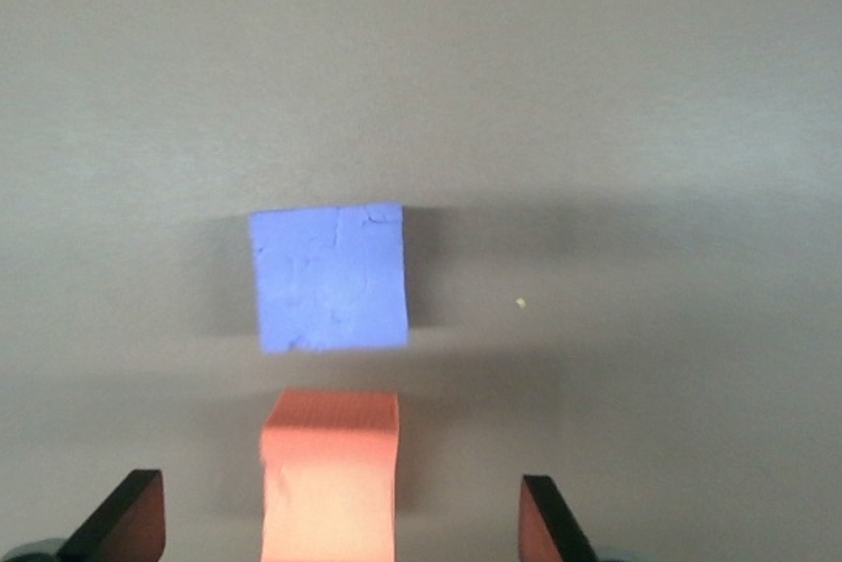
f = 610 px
- Relative to the gripper's current aim, how far over and up or down is the blue cube at pixel (x=329, y=264)?
[a] 1.0cm left, 6.1cm up
[b] 1.0cm left, 6.1cm down
- [a]
- Looking at this frame, how far are the fingertips from the small matte orange foam-like cube at pixel (x=329, y=444)?
[a] 8.9cm
[b] 4.3cm
- [a]
- Give the along-axis distance from the fingertip plane to the blue cube at pixel (x=329, y=264).
[a] 1.9cm
[b] 0.9cm
[c] 4.0cm
[d] 8.6cm
- [d]
